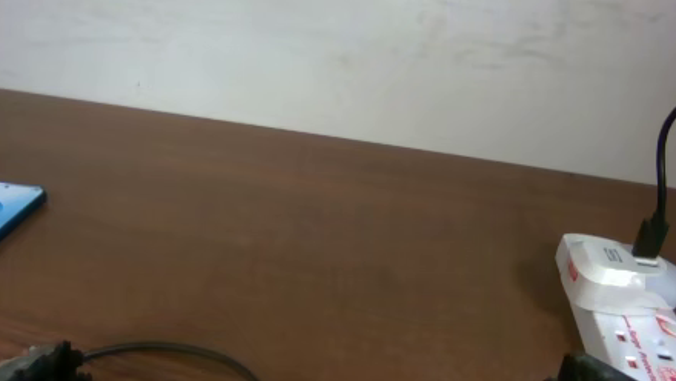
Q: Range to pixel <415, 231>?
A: About 46.4 cm.
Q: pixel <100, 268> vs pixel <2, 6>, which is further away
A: Pixel <2, 6>.
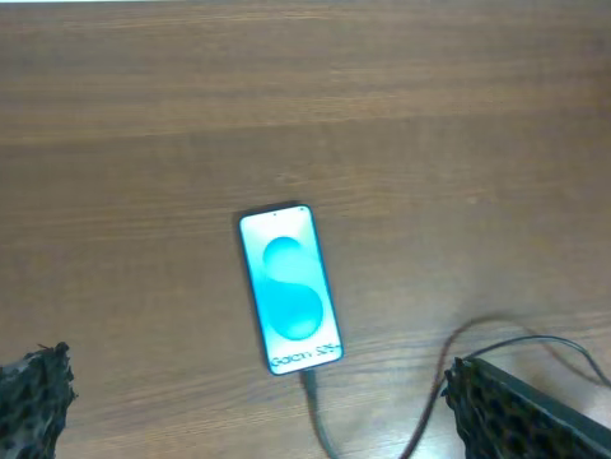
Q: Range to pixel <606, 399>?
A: About 48.8 cm.
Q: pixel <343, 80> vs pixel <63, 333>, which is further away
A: Pixel <343, 80>.
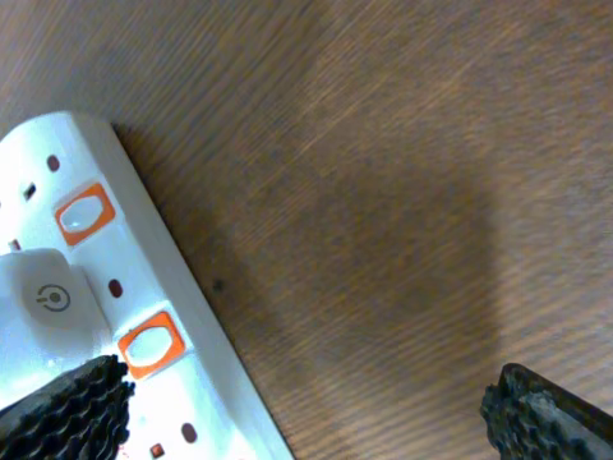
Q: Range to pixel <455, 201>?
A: About 11.8 cm.
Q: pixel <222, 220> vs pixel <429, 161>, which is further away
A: Pixel <222, 220>.
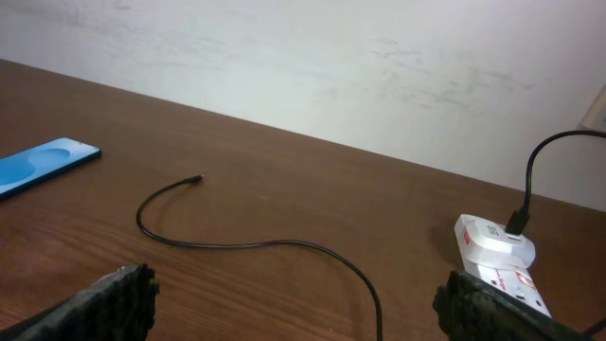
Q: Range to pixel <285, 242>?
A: About 35.4 cm.
